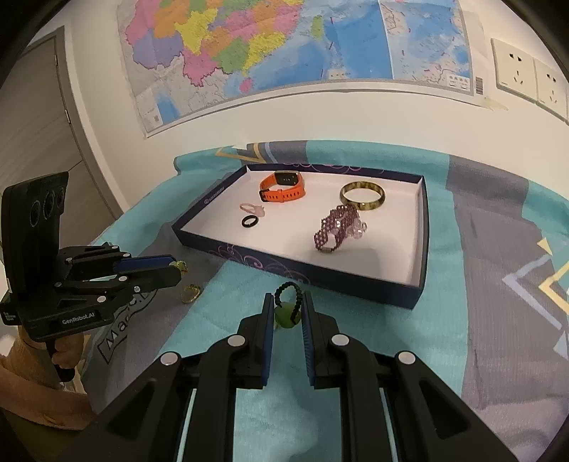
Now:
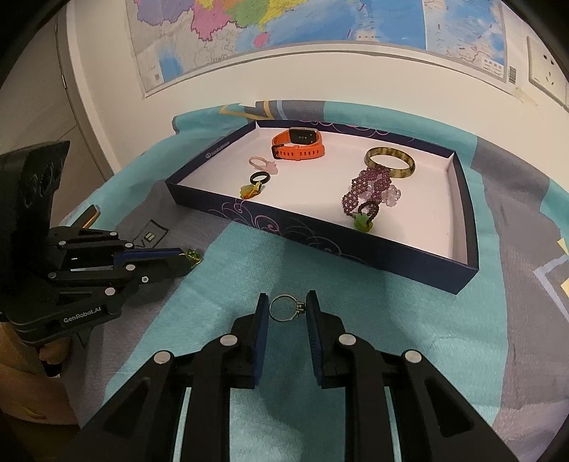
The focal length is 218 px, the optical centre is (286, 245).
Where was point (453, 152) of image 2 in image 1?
[422, 177]
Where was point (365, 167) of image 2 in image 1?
[339, 203]
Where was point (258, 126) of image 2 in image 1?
[249, 170]
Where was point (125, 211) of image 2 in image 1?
[138, 250]
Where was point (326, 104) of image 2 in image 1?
[308, 143]
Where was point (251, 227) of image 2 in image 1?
[242, 264]
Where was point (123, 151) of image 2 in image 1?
[129, 187]
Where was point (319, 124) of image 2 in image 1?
[300, 165]
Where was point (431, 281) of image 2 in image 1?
[386, 300]
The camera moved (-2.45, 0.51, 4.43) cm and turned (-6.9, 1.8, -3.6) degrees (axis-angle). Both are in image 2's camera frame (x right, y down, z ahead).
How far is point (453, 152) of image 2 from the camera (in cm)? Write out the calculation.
Match in image 1: (422, 177)
Lens distortion: too large to triangulate
Estimated depth ≈ 18.8 cm
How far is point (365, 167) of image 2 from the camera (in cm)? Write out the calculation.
Match in image 1: (339, 203)
Lens distortion: too large to triangulate
Estimated depth ≈ 22.5 cm
